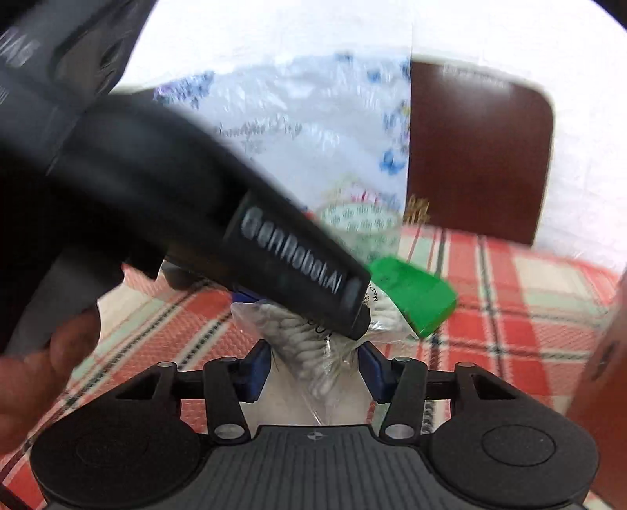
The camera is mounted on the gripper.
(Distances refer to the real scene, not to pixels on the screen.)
The distance of pixel 448,317 from pixel 497,109 is about 300mm.
The camera's distance to pixel 167,353 comes out to 172mm.
From pixel 524,210 to pixel 133,399 it is 456mm.
For pixel 302,45 versus pixel 133,399, the deeper object is pixel 302,45.
